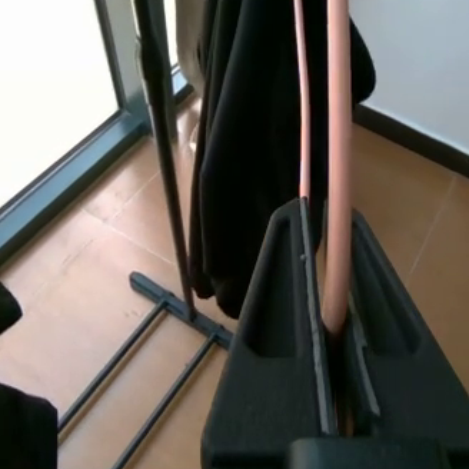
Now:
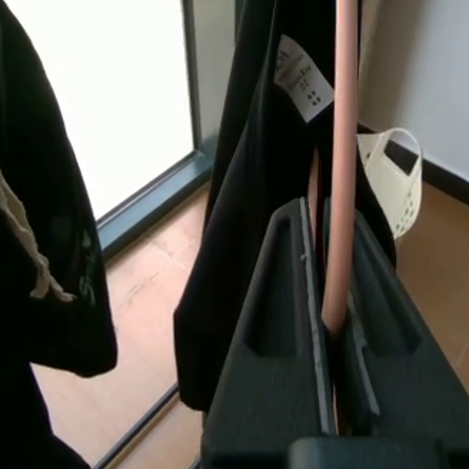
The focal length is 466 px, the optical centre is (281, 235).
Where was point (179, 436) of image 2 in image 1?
[128, 403]
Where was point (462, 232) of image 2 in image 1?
[397, 173]
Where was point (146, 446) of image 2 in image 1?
[96, 414]
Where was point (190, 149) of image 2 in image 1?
[115, 109]
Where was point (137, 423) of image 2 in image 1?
[85, 393]
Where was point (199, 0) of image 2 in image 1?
out of view
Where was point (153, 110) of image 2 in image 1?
[67, 68]
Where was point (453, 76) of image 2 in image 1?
[377, 14]
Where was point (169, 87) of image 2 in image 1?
[81, 42]
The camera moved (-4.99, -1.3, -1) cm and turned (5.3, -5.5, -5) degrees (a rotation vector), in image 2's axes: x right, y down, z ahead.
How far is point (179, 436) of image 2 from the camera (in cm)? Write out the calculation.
Same point in image 1: (128, 403)
Lens distortion: small
Without the rotation = (128, 403) rotated by (-5.3, 5.5, 5) degrees = (156, 435)
Disparity in x = 156 - 179 = -23 px
Pixels from centre = 156 - 281 = -125 px
Depth = (focal length × move right - pixels from centre × move ahead) / disparity = (466 × (-4.99) - (-125) × (-1)) / (-23) = (-2325.34 - 125) / (-23) = -2450.34 / (-23) = 106.5 cm
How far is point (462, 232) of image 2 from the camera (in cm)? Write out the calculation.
Same point in image 1: (397, 173)
Lens distortion: small
Without the rotation = (397, 173) rotated by (-5.3, 5.5, 5) degrees = (448, 228)
Disparity in x = 448 - 462 = -14 px
Pixels from centre = 448 - 281 = 167 px
Depth = (focal length × move right - pixels from centre × move ahead) / disparity = (466 × (-4.99) - 167 × (-1)) / (-14) = (-2325.34 - (-167)) / (-14) = -2158.34 / (-14) = 154.2 cm
